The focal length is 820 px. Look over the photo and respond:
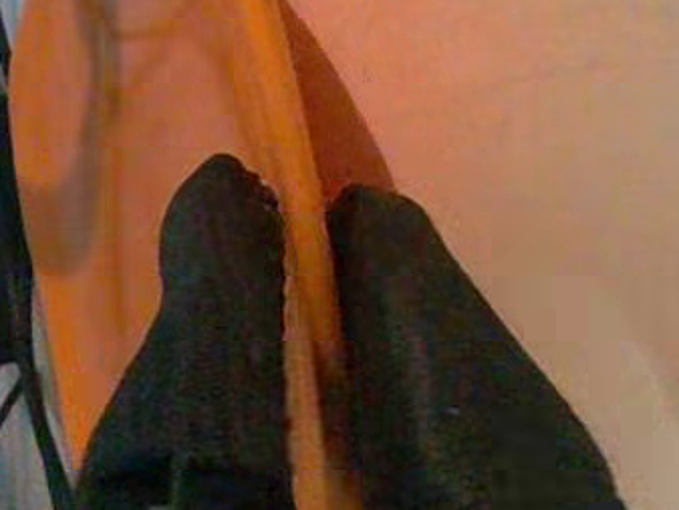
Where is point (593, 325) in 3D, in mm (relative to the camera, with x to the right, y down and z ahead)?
(27, 7, 91)

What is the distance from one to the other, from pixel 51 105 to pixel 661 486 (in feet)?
0.67

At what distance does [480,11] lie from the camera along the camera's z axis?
9.8cm

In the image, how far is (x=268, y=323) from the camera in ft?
0.24

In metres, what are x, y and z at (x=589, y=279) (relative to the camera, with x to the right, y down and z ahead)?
(0.026, 0.003, 0.091)

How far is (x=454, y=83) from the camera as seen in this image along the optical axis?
101mm

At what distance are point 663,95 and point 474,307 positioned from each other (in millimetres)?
28

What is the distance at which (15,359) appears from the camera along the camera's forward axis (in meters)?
0.38

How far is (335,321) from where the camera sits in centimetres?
8.8

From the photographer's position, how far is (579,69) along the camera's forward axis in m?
0.09

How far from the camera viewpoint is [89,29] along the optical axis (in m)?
0.20

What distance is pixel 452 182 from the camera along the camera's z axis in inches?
4.04

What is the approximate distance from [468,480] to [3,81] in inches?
13.34

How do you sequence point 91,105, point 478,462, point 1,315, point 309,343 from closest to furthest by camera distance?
point 478,462 → point 309,343 → point 91,105 → point 1,315

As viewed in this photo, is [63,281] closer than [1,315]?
Yes

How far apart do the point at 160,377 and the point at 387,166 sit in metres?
0.05

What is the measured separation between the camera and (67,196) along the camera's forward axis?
9.75 inches

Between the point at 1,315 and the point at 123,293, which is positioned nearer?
the point at 123,293

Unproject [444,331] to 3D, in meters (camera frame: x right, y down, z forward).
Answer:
(0.009, 0.007, 0.076)

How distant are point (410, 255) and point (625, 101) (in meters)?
0.03

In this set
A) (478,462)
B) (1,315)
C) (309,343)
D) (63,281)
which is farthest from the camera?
(1,315)

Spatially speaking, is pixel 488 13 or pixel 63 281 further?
pixel 63 281

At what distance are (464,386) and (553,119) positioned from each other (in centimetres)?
3.5
